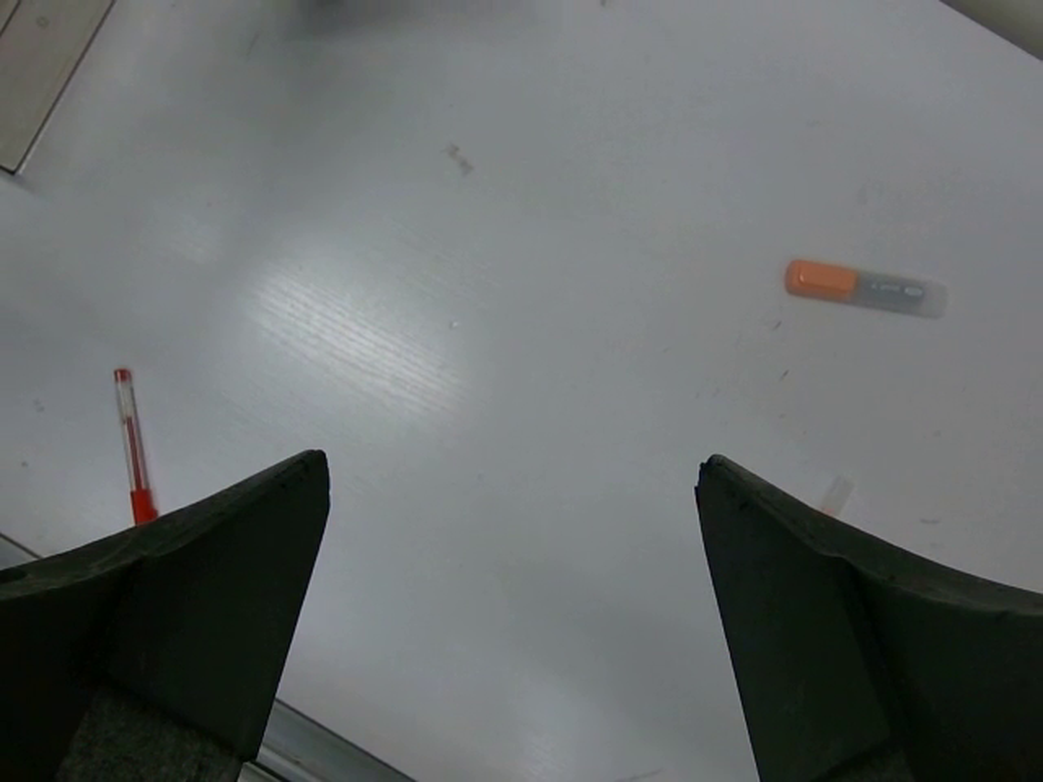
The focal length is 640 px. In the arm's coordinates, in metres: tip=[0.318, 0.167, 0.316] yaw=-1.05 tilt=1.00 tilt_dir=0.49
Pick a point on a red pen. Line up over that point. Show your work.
Red pen: pixel (142, 505)
Where the gripper would land: (513, 468)
Offset right in the picture ≈ -0.251 m
Offset up in the picture ≈ -0.026 m
Picture right, in the arm's axes = (cos(yaw), sin(yaw)) = (cos(-1.05), sin(-1.05)) = (0.498, -0.867)
Picture up, in the arm's axes = (-sin(yaw), cos(yaw)) = (0.867, 0.498)
Move = offset right × picture right + offset up × picture up = -0.251 × (0.498, -0.867) + (-0.026) × (0.867, 0.498) = (-0.148, 0.205) m
Goal = tip + move = (0.318, 0.167) + (-0.148, 0.205) = (0.170, 0.372) m
Distance to move = √((-0.148)² + 0.205²) = 0.253 m
Already lined up (within 0.02 m)? 0.253 ≥ 0.02, so no
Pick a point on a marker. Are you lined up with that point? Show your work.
Marker: pixel (809, 277)
Where the gripper would land: (513, 468)
Offset right in the picture ≈ 0.210 m
Offset up in the picture ≈ 0.135 m
Picture right, in the arm's axes = (cos(yaw), sin(yaw)) = (cos(-1.05), sin(-1.05)) = (0.498, -0.867)
Picture up, in the arm's axes = (-sin(yaw), cos(yaw)) = (0.867, 0.498)
Move = offset right × picture right + offset up × picture up = 0.210 × (0.498, -0.867) + 0.135 × (0.867, 0.498) = (0.222, -0.115) m
Goal = tip + move = (0.318, 0.167) + (0.222, -0.115) = (0.540, 0.052) m
Distance to move = √(0.222² + (-0.115)²) = 0.250 m
Lined up (within 0.02 m)? 0.250 ≥ 0.02, so no
